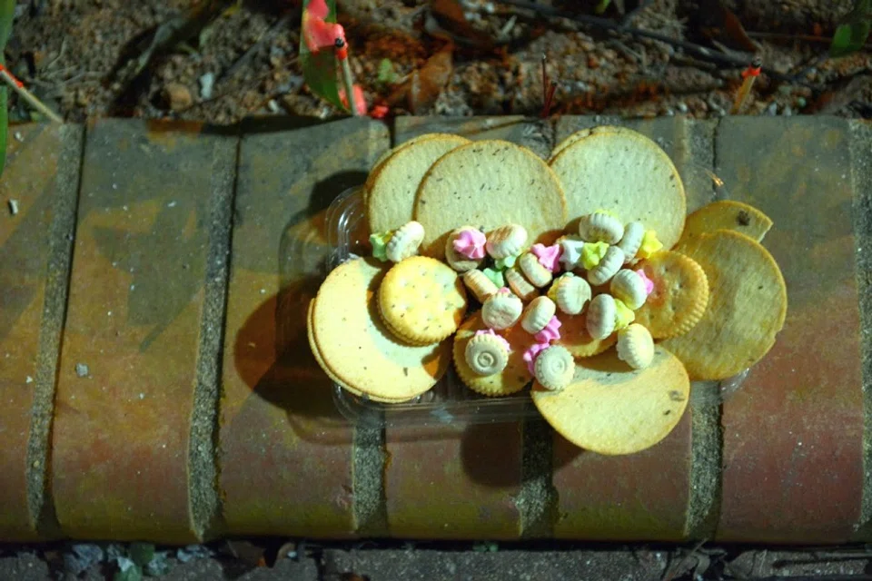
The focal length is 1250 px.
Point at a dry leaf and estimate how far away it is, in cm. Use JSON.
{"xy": [430, 81], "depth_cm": 71.1}
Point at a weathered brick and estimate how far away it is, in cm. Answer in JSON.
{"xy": [810, 346], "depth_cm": 61.8}
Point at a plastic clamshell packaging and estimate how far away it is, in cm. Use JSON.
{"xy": [450, 386], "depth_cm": 60.7}
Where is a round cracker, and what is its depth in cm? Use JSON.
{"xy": [618, 402], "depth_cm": 57.9}
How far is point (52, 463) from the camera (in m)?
0.624
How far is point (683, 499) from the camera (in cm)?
61.3
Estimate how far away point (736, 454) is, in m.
0.610
